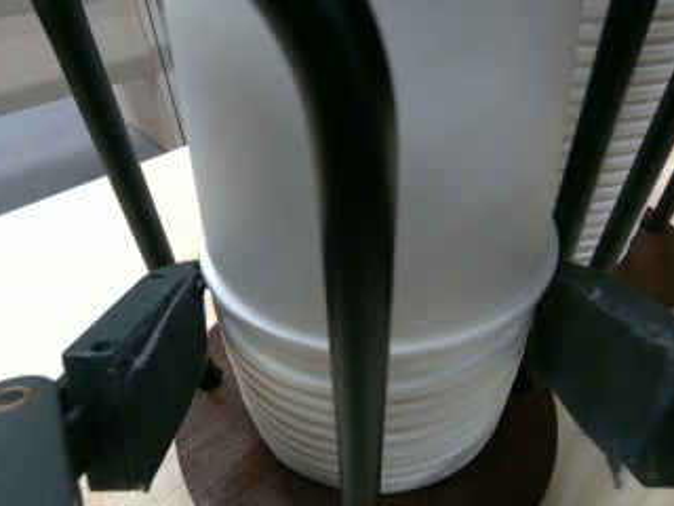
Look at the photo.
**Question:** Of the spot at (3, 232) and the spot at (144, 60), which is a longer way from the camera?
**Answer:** spot at (144, 60)

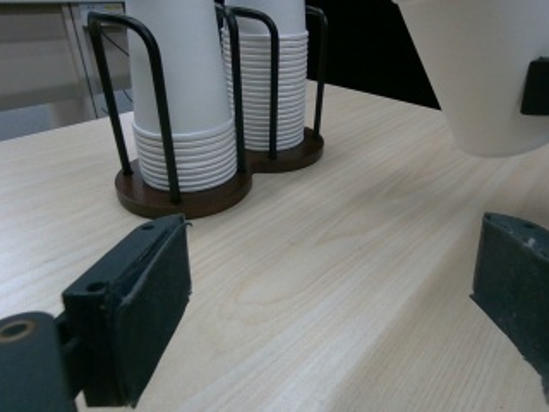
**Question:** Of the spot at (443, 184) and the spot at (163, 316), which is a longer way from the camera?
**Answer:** spot at (443, 184)

